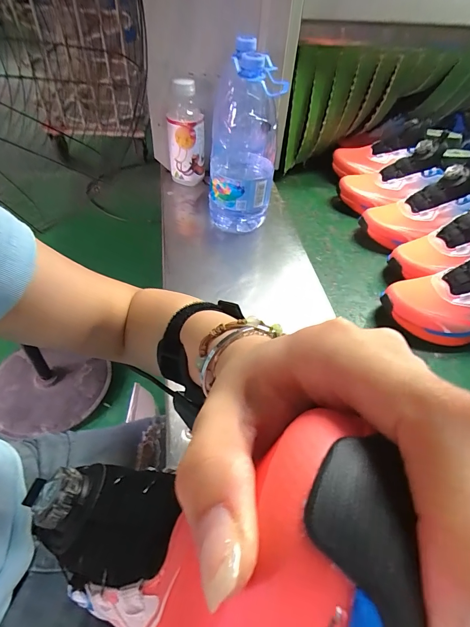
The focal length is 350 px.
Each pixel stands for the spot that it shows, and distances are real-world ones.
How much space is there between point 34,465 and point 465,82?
1.038 m

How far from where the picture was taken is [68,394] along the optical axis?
44.83 inches

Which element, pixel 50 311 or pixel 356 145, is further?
pixel 356 145

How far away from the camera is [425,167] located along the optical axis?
2.200 feet

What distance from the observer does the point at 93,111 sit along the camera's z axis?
1922 millimetres

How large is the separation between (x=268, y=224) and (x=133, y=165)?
1.827 metres

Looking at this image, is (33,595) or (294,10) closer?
(33,595)

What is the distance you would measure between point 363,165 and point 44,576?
0.860m

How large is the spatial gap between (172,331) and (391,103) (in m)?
0.786

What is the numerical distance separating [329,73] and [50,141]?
1.991 m

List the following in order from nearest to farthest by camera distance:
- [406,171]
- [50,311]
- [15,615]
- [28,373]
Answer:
[50,311]
[15,615]
[406,171]
[28,373]

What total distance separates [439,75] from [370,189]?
27.3cm

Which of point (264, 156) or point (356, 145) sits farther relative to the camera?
point (356, 145)

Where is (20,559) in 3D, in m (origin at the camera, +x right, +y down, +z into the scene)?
(-0.211, 0.242, 0.342)

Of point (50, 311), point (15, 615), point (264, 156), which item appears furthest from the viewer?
point (264, 156)

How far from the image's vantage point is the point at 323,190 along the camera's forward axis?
0.774m

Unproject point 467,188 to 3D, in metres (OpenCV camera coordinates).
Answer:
(0.403, -0.217, 0.603)

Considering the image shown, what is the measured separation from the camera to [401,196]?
682 mm

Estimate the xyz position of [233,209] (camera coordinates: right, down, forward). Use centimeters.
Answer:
(-0.2, -17.2, 57.3)

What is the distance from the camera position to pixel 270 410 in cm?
11.4

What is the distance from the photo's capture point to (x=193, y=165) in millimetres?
661

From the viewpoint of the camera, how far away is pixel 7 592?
32.5 cm

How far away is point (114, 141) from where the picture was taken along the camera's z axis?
2.102 metres
